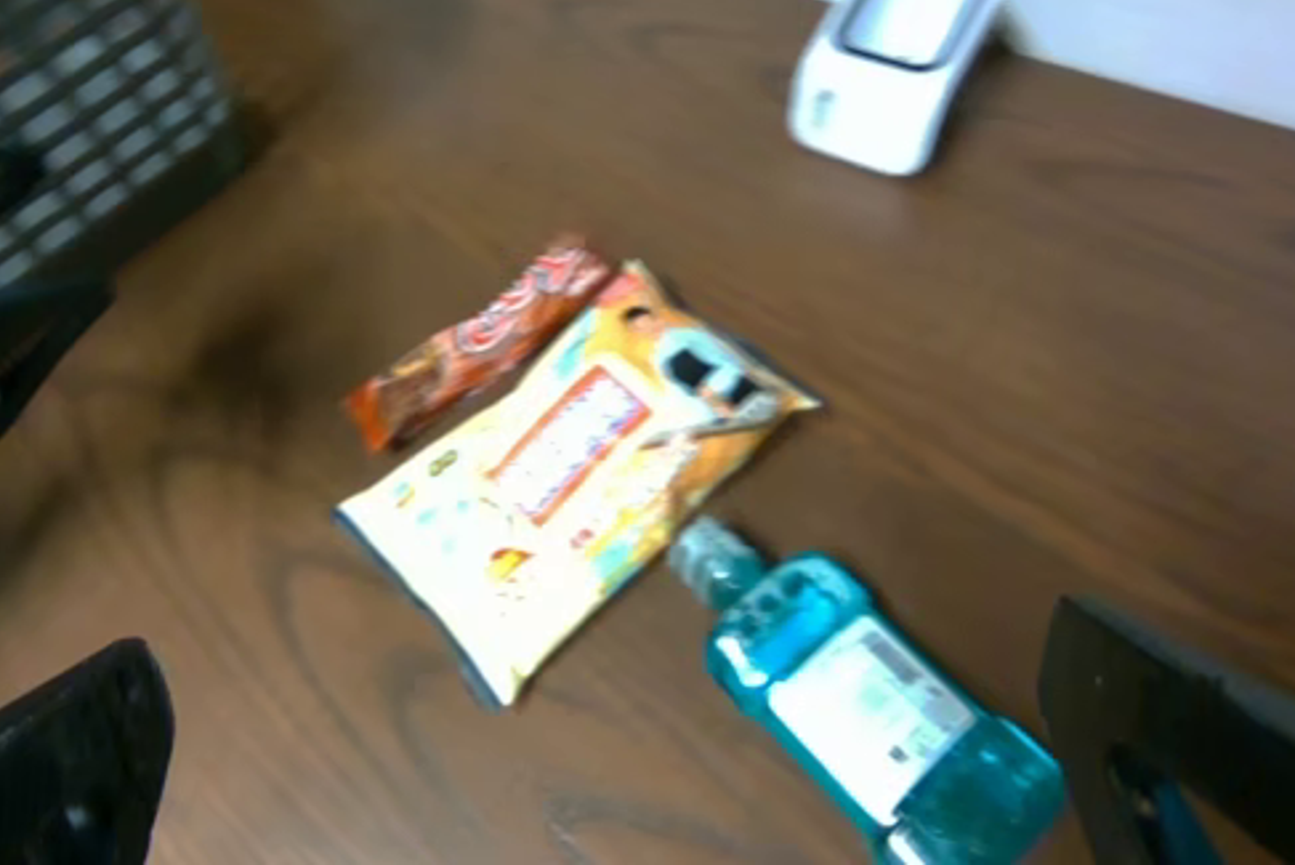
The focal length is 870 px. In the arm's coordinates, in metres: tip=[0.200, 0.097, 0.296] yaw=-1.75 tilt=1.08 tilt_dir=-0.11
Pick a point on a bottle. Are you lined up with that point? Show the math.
Bottle: at (942, 781)
Going straight down, the gripper lands: below the picture
Error right in the picture ≈ 0.106 m
Error up in the picture ≈ 0.047 m
Picture right, in the arm's axes = (cos(yaw), sin(yaw)) = (cos(-1.75), sin(-1.75)) = (-0.178, -0.984)
Picture up, in the arm's axes = (-sin(yaw), cos(yaw)) = (0.984, -0.178)
Move = error right * picture right + error up * picture up = 0.106 * (-0.178, -0.984) + 0.047 * (0.984, -0.178) = (0.027, -0.113) m
New position = tip + move = (0.200, 0.097) + (0.027, -0.113) = (0.227, -0.016) m
Length of the move = sqrt(0.027^2 + (-0.113)^2) = 0.116 m
Lined up (within 0.02 m)? 0.116 >= 0.02, so no
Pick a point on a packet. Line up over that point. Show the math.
Packet: at (517, 520)
Going straight down, the gripper lands: below the picture
Error right in the picture ≈ -0.063 m
Error up in the picture ≈ 0.169 m
Picture right, in the arm's axes = (cos(yaw), sin(yaw)) = (cos(-1.75), sin(-1.75)) = (-0.178, -0.984)
Picture up, in the arm's axes = (-sin(yaw), cos(yaw)) = (0.984, -0.178)
Move = error right * picture right + error up * picture up = -0.063 * (-0.178, -0.984) + 0.169 * (0.984, -0.178) = (0.178, 0.032) m
New position = tip + move = (0.200, 0.097) + (0.178, 0.032) = (0.378, 0.129) m
Length of the move = sqrt(0.178^2 + 0.032^2) = 0.181 m
Lined up before the move (within 0.02 m)? 0.181 >= 0.02, so no
